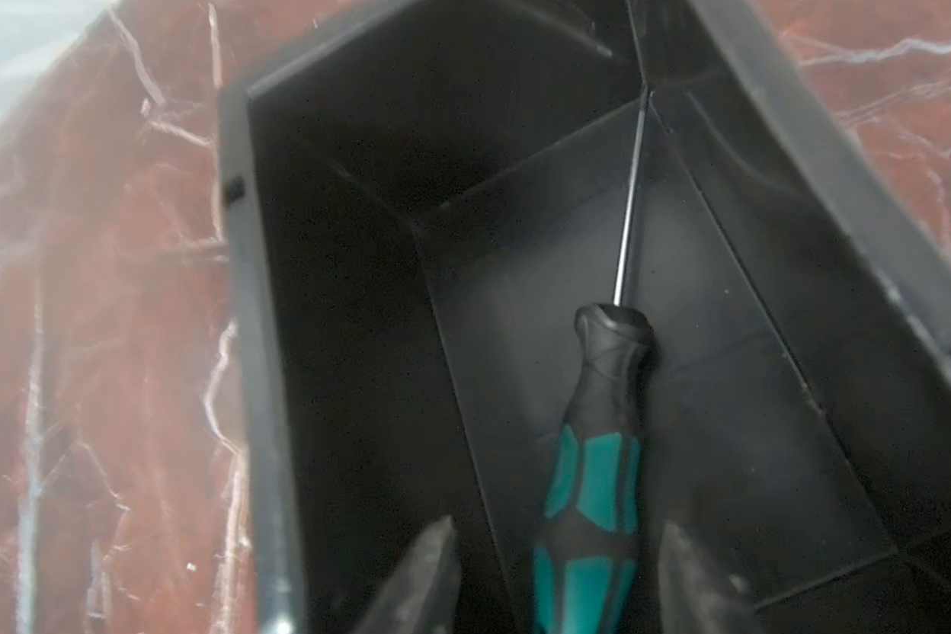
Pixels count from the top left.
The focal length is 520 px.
The distance from the fingertips to the screwdriver at (588, 517) is 32 mm.
The distance from the fingertips to the black bin at (491, 98) is 113 mm.
